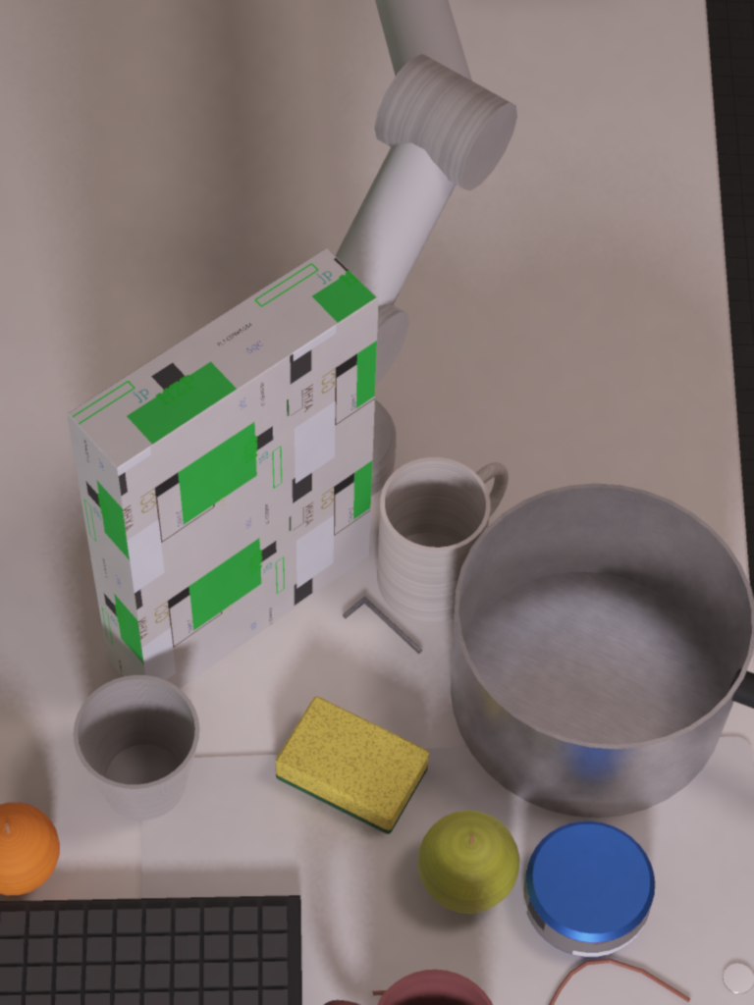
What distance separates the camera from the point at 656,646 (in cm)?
165.7

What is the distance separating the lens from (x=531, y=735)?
4.947 feet

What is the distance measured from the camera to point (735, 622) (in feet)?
5.218

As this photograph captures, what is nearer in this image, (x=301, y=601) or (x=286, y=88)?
(x=301, y=601)

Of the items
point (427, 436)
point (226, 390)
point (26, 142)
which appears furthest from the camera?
point (26, 142)

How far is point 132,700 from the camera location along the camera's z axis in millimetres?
1568

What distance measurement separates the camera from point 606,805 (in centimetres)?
157.3

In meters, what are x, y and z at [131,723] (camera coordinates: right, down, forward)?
(-0.167, 0.150, 1.588)

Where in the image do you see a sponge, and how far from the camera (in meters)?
[351,765], 1.577 meters

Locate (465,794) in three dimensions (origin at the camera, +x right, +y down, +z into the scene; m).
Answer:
(0.061, 0.200, 1.598)

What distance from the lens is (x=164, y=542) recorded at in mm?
1464

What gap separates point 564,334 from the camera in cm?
180.4

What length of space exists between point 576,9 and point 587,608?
22.95 inches

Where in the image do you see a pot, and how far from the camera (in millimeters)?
[599,648], 1655 millimeters

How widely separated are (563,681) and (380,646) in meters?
0.132

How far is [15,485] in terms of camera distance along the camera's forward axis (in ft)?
5.649

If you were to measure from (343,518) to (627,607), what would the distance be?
0.719 ft

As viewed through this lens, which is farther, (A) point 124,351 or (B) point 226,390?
(A) point 124,351

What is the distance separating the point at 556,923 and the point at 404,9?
0.626 meters
